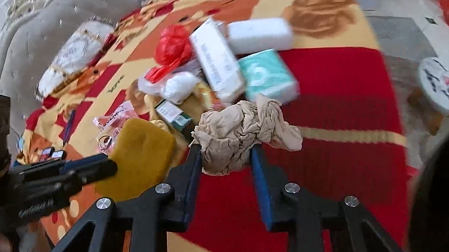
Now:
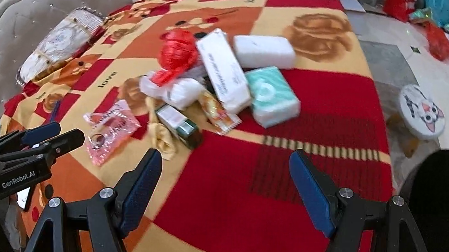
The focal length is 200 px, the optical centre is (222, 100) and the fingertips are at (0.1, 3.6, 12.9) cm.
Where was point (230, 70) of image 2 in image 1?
[222, 59]
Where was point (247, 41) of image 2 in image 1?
[241, 27]
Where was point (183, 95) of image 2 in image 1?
[177, 88]
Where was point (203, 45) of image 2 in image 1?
[197, 37]
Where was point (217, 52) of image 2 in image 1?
[209, 42]
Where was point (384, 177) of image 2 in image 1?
[397, 160]
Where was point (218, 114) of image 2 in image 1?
[213, 104]
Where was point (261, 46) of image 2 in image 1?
[256, 30]
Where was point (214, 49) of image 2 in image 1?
[206, 40]
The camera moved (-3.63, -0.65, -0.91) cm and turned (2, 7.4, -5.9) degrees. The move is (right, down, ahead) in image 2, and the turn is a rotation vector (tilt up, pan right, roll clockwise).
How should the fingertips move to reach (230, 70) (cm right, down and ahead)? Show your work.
In image 1: (222, 59)
Lens distortion: small
With the camera's turn undone = (222, 59) rotated by (-2, -7.4, 5.9) degrees = (200, 65)
Parallax in x = 200 - 230 = -30 px
Pixels from centre = 200 - 222 = -22 px
Depth = (focal length * move right - pixels from centre * move ahead) / parallax = (200 * (-3.63) - (-22) * (-0.91)) / (-30) = (-726 - 20.02) / (-30) = -746.02 / (-30) = 24.9 cm
Right of the camera = (x - centre x) * depth / focal length = (230 - 222) * 24.9 / 200 = 1.0 cm
Down from the camera = (y - centre y) * depth / focal length = (70 - 100) * 24.9 / 200 = -3.7 cm
From the fingertips = (right, down, depth) - fingertips = (1.0, -3.7, 24.9) - (0.1, 3.6, 12.9) = (0.9, -7.3, 12.0) cm
Between the fingers? no
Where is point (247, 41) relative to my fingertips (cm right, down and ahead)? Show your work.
In image 1: (241, 27)
Lens distortion: small
With the camera's turn undone = (241, 27) rotated by (-2, -7.4, 5.9) degrees = (222, 36)
Parallax in x = 222 - 247 = -25 px
Pixels from centre = 222 - 222 = 0 px
Depth = (focal length * move right - pixels from centre * move ahead) / parallax = (200 * (-3.63) - 0 * (-0.91)) / (-25) = (-726 - 0) / (-25) = -726 / (-25) = 29.0 cm
Right of the camera ~ 3.8 cm
Down from the camera ~ -8.9 cm
From the fingertips = (right, down, depth) - fingertips = (3.8, -8.9, 29.0) - (0.1, 3.6, 12.9) = (3.7, -12.5, 16.1) cm
Between the fingers? no
